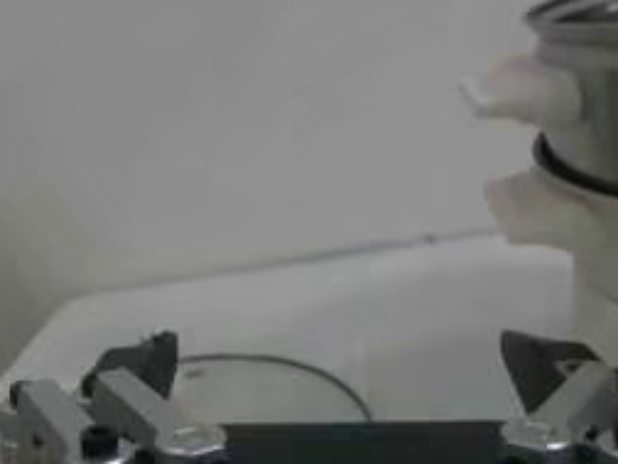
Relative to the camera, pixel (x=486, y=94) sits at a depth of 36 cm.
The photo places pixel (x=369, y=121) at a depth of 72 cm.
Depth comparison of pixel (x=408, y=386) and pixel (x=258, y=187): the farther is pixel (x=258, y=187).
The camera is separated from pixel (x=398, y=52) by 69 cm.
